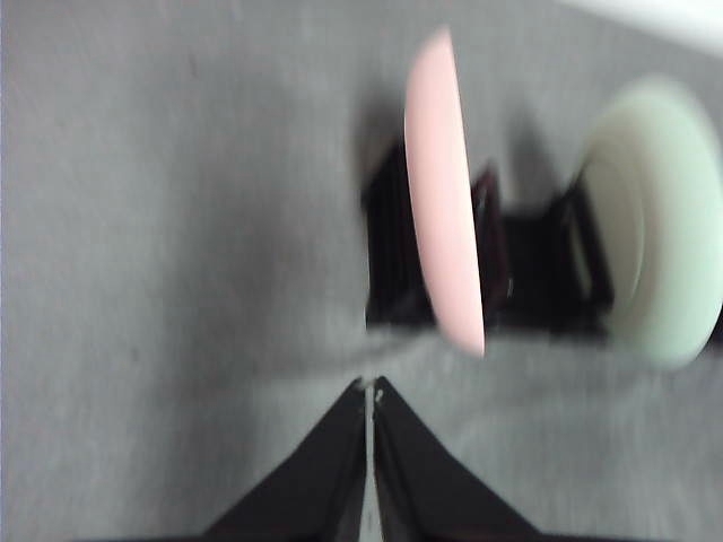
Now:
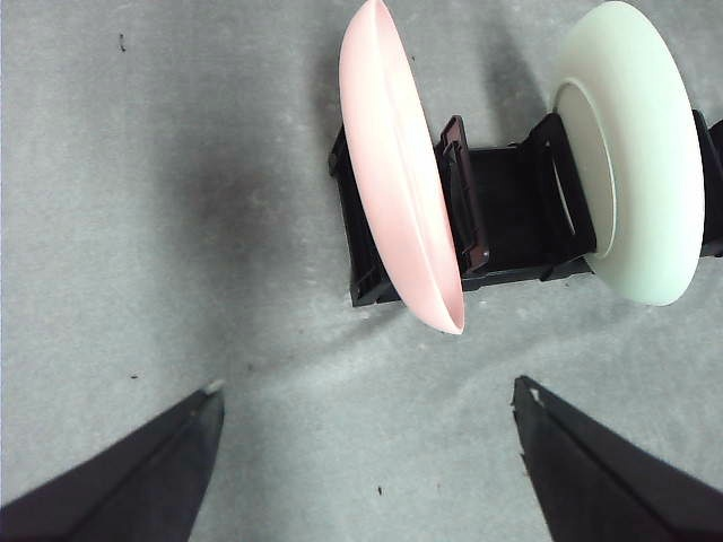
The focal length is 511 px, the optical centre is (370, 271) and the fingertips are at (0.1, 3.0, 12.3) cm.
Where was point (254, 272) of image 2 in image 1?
[275, 281]
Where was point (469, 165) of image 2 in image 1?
[497, 214]
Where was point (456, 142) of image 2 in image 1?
[488, 192]
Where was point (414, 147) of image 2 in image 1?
[463, 174]
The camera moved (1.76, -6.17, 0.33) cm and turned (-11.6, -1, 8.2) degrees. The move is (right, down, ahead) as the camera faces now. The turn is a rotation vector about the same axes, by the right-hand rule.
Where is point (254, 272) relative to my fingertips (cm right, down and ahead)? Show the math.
Match in image 1: (275, 281)
Lens distortion: small
Without the rotation = (275, 281) rotated by (11.6, 1, -8.2) degrees = (278, 190)
Parallax in y = 190 - 272 = -82 px
Pixels from centre = 190 - 271 = -81 px
Depth = (focal length * move down - pixels from centre * move ahead) / parallax = (511 * (-6.17) - (-81) * 0.33) / (-82) = (-3152.87 - (-26.73)) / (-82) = -3126.14 / (-82) = 38.1 cm
Right of the camera = (x - centre x) * depth / focal length = (254 - 370) * 38.1 / 511 = -8.6 cm
Down from the camera = (y - centre y) * depth / focal length = (272 - 271) * 38.1 / 511 = 0.1 cm
From the fingertips = (right, down, depth) - fingertips = (-8.6, 0.1, 38.1) - (0.1, 3.0, 12.3) = (-8.7, -2.9, 25.8) cm
Would closing now pinch that exact spot? no
